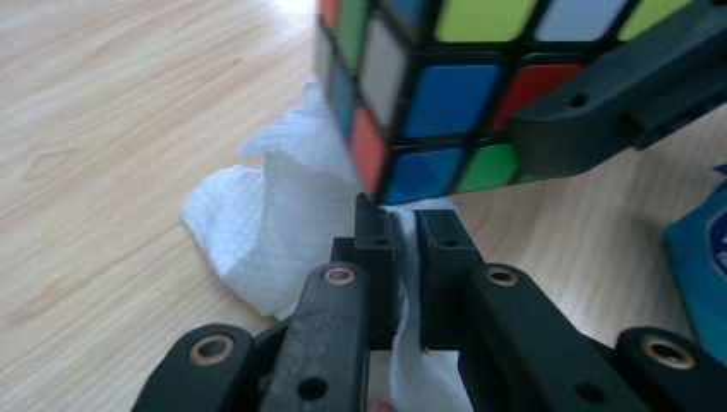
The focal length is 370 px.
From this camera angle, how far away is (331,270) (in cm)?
7.1

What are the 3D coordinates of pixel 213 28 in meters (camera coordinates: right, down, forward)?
(-0.090, -0.107, 0.222)

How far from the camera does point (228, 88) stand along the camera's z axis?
0.190 m

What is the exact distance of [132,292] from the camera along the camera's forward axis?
4.95 inches

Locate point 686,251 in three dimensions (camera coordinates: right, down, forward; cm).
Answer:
(12.0, 1.7, 13.7)

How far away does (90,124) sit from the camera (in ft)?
0.554

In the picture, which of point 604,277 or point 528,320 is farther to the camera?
point 604,277

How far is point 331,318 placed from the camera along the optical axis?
0.059 metres

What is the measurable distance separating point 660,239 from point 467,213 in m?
0.083

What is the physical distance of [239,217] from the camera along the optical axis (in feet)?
0.415

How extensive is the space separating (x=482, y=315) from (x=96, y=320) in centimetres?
12.2

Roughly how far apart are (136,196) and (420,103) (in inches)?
5.23

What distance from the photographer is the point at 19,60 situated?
0.627ft

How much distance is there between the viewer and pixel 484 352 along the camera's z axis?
0.066 metres

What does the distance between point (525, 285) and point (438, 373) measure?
0.029m

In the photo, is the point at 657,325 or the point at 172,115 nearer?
the point at 657,325

